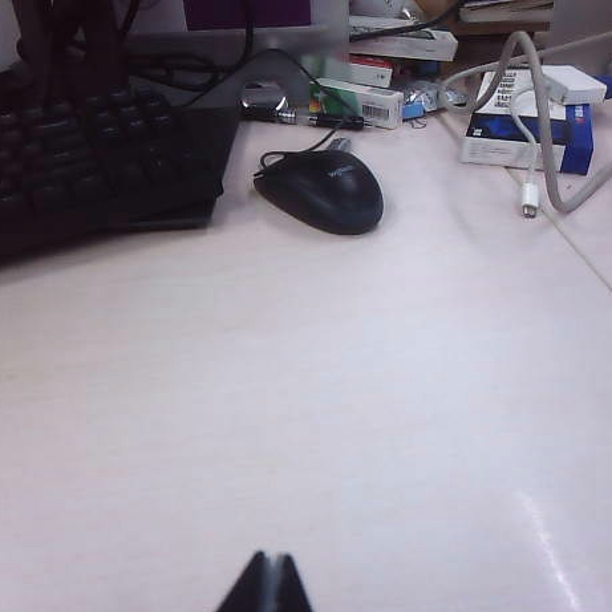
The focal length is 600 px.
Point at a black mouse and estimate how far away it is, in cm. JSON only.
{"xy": [324, 189], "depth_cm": 39.4}
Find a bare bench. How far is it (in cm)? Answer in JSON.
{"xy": [335, 398], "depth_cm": 28.6}
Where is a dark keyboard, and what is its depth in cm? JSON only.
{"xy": [28, 159], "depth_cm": 39.8}
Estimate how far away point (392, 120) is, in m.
0.544
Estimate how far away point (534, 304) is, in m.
0.339
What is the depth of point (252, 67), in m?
0.559
